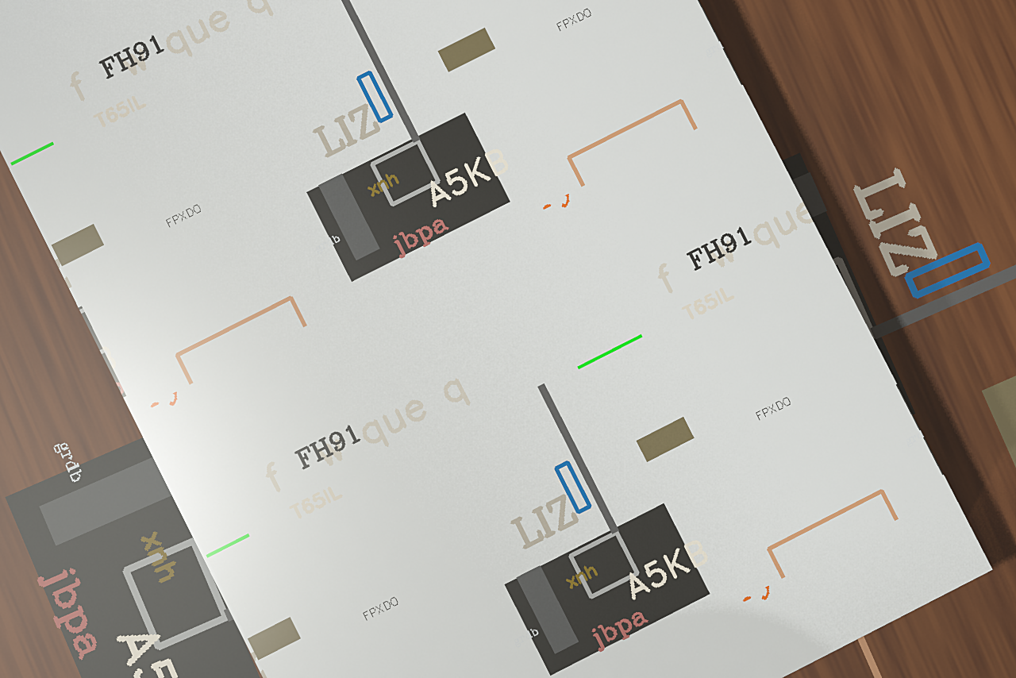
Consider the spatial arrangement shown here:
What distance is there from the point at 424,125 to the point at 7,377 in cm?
12.4

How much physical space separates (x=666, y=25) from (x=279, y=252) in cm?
10.4

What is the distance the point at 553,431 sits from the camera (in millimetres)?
432

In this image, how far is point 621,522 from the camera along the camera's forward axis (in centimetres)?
43.1

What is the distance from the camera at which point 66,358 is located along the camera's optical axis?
0.465 metres

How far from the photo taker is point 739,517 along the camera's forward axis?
43.1 cm

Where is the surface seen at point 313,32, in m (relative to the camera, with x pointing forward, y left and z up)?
(0.436, 0.045, 0.071)

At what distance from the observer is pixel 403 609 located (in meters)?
0.430

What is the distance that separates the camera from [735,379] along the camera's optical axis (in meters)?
0.433

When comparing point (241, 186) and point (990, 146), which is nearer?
point (241, 186)

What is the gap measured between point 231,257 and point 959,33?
19.0 cm

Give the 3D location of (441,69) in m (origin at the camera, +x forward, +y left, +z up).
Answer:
(0.435, 0.015, 0.063)

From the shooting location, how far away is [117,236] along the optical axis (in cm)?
43.3

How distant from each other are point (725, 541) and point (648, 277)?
63 millimetres

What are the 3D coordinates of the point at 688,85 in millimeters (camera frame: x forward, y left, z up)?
(436, -42, 59)

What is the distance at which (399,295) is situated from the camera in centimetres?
43.3

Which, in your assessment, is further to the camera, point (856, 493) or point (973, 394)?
point (973, 394)

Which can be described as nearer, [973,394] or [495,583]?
[495,583]

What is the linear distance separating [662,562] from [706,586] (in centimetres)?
1.1

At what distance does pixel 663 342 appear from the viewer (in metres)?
0.433

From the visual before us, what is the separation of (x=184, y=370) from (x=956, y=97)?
20.3 centimetres
